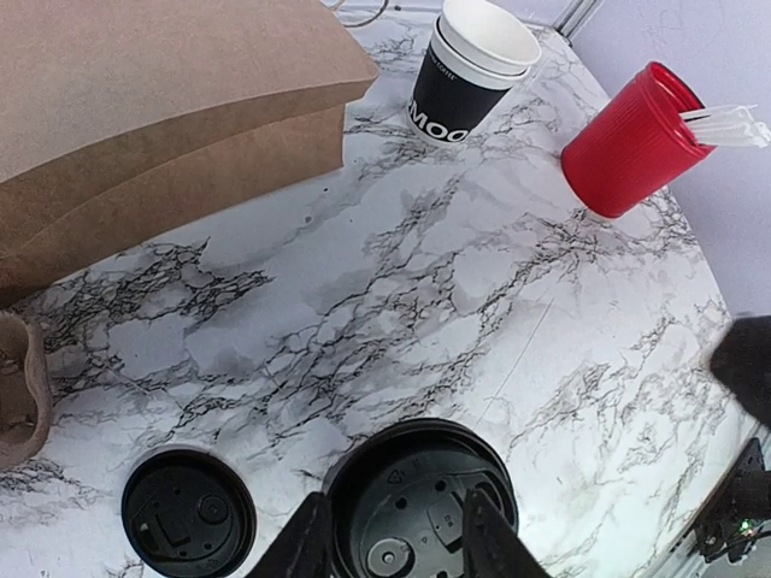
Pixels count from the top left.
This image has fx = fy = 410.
**Question:** how much distance between gripper fingers and the lid near [188, 514]
Answer in m. Tell me briefly.
**Answer:** It's 0.179 m.

**Question:** How much do the fingers need to go left or right to get in line with the red cylinder (m)? Tell me briefly.
**Answer:** It comes to 0.232 m to the right.

**Question:** vertical offset of the red cylinder from the tool axis in the gripper's own frame (m)? Tell me briefly.
**Answer:** Approximately 0.085 m up.

**Question:** To aim at the brown cardboard box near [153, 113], where should the TCP go, across and up or down (m)? Tell me briefly.
**Answer:** Correction is 0.124 m to the left and 0.102 m up.

**Question:** I want to know how far the brown cardboard box is from the camera. Answer in m. Tell me briefly.
**Answer:** That's 0.170 m.

